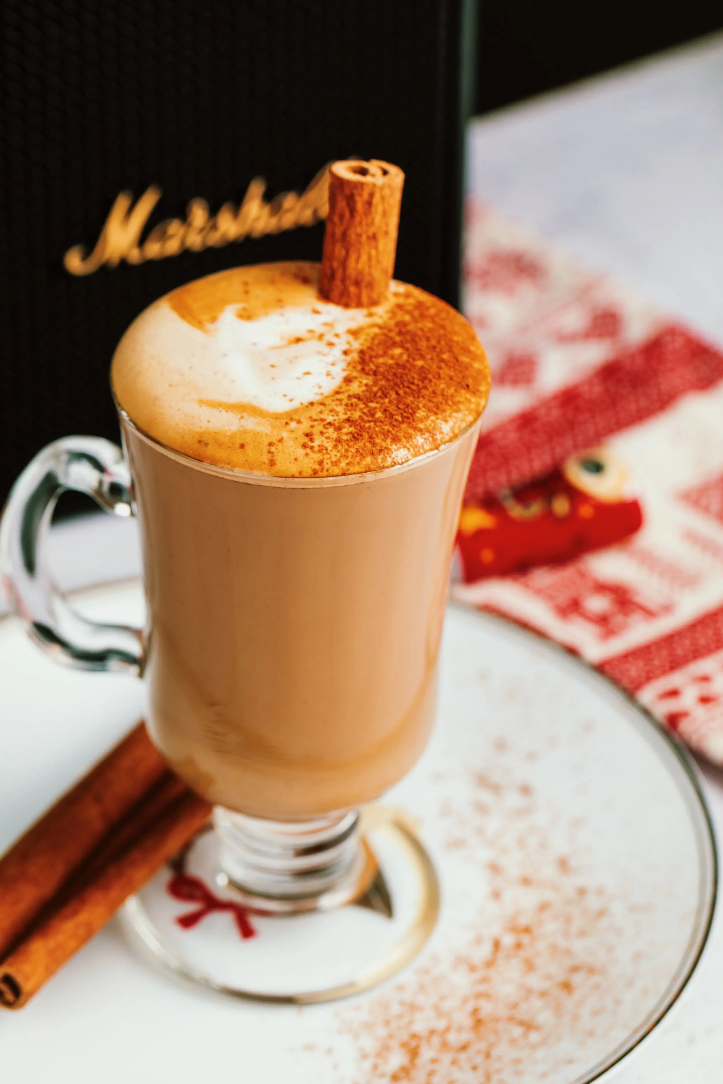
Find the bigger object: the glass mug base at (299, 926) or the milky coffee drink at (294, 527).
Larger one: the milky coffee drink.
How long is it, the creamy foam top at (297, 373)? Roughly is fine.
Roughly 7 cm.
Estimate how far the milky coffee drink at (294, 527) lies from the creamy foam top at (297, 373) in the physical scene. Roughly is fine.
They're about 3 cm apart.
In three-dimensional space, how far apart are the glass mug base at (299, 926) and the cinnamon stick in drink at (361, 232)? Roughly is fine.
Close to 16 cm.
